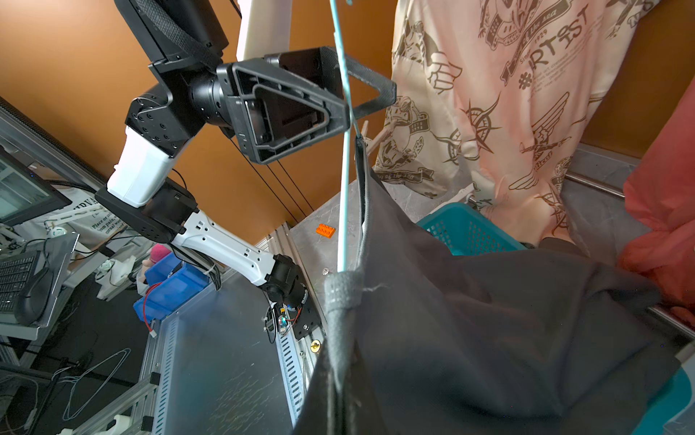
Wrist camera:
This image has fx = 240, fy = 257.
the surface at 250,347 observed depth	63.4 centimetres
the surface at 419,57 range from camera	32.4 centimetres
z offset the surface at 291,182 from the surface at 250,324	15.8 centimetres
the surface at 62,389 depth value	132.6 centimetres
